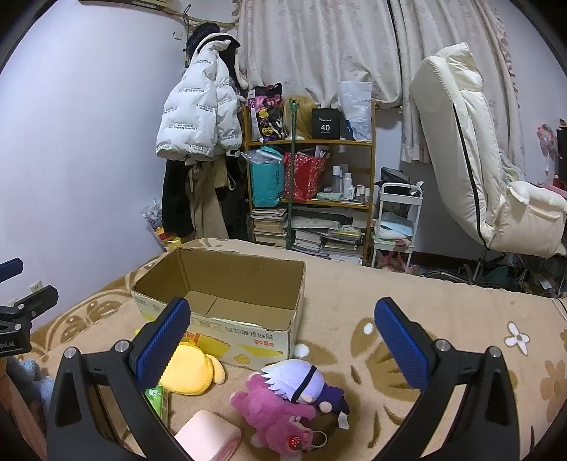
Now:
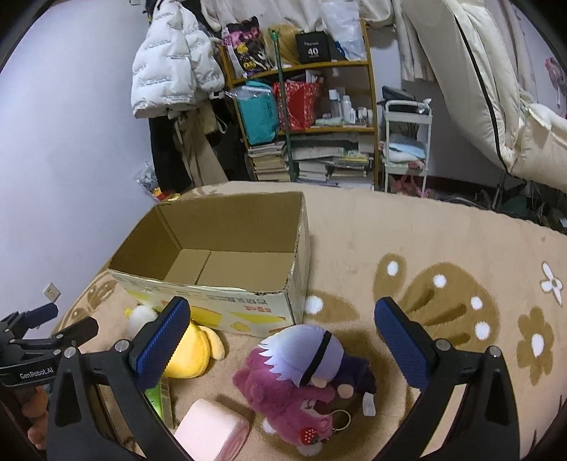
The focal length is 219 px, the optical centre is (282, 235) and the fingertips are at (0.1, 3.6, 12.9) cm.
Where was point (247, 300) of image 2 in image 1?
[258, 334]
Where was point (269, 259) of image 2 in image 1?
[268, 312]
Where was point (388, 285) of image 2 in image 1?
[363, 341]
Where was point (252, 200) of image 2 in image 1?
[262, 263]
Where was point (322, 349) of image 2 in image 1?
[309, 376]
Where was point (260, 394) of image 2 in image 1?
[258, 407]
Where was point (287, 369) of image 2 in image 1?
[282, 386]
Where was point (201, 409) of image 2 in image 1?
[200, 418]
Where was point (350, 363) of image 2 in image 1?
[329, 390]
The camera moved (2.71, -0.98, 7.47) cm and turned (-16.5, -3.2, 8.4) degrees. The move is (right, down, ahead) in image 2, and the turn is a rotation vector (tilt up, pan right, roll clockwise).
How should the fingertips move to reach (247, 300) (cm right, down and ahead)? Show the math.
Same point in image 1: (258, 334)
Lens distortion: small
Without the rotation = (258, 334) rotated by (16.5, 3.2, -8.4) degrees = (281, 266)
Disparity in x = 281 - 247 = 34 px
Pixels from centre = 281 - 282 = -1 px
Depth = (focal length × move right - pixels from centre × move ahead) / disparity = (219 × 2.71 - (-1) × 7.47) / 34 = (593.49 - (-7.47)) / 34 = 600.96 / 34 = 17.7 cm
Right of the camera ≈ -2.9 cm
Down from the camera ≈ 5.4 cm
From the fingertips = (right, down, depth) - fingertips = (-2.9, 5.4, 17.7) - (0.1, 3.6, 12.9) = (-3.0, 1.8, 4.8) cm
Would closing now pinch that exact spot? no
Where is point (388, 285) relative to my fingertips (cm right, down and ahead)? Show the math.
Same point in image 1: (363, 341)
Lens distortion: too large to triangulate
Depth ≈ 26.4 cm
Right of the camera ≈ 14.2 cm
Down from the camera ≈ 6.8 cm
From the fingertips = (right, down, depth) - fingertips = (14.2, 6.8, 26.4) - (0.1, 3.6, 12.9) = (14.1, 3.2, 13.5) cm
Would closing now pinch that exact spot? no
